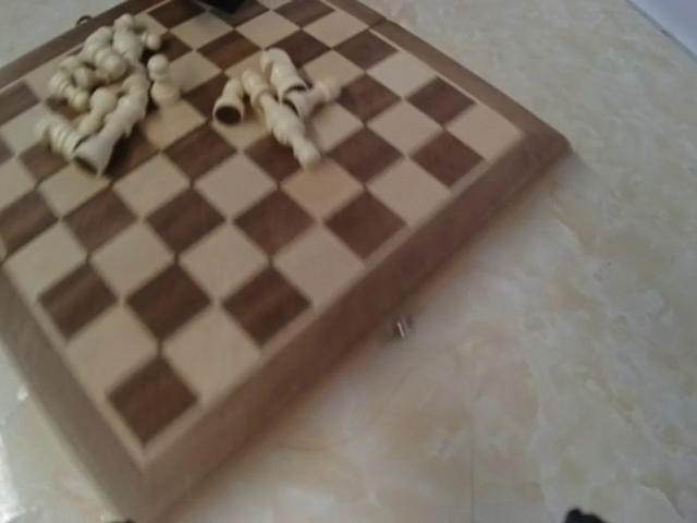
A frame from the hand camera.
What's the camera's distance to the surface at (x=585, y=317), in inches?
Answer:
Approximately 10.5 in.
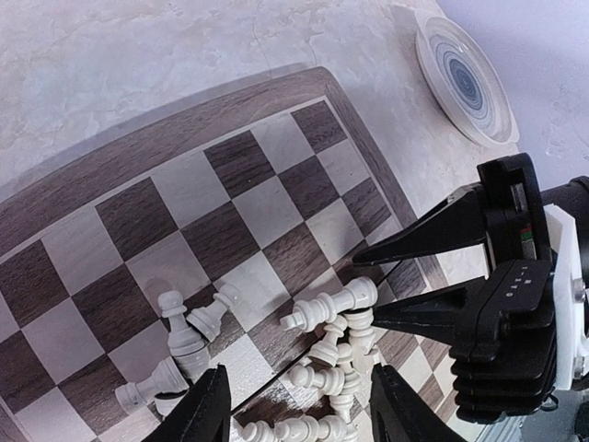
What's the camera's distance to the surface at (x=159, y=366), in inches?
Answer:
Approximately 4.7 in.
